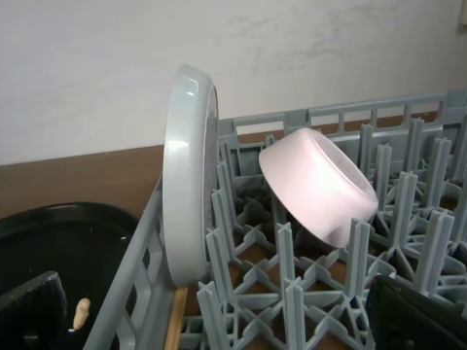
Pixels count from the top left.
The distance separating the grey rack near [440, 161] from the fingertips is 31.9 cm.
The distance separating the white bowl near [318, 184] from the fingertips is 18.5 cm.
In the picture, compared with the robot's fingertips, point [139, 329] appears lower.
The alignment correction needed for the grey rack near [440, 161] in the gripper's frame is 22.7 cm to the right and 4.7 cm down.
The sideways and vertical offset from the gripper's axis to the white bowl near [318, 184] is 8.6 cm to the right and 4.2 cm down.
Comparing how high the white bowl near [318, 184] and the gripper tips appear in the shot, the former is higher.
